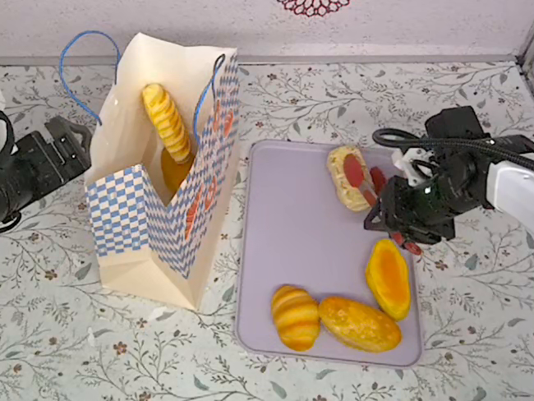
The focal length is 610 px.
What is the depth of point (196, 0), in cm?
118.1
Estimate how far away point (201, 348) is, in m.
0.877
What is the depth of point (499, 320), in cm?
90.3
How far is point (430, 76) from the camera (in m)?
1.218
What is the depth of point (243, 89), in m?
1.198
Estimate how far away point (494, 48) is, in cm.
127.7
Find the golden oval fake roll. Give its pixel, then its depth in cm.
(350, 323), 84.5 cm
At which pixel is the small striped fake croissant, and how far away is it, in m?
(298, 315), 0.868 m
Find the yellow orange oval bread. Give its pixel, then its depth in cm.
(387, 270), 91.3 cm
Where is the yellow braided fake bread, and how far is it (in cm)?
(165, 117), 94.3 cm
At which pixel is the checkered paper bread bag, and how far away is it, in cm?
(161, 190), 73.2 cm
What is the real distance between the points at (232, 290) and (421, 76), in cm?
59.5
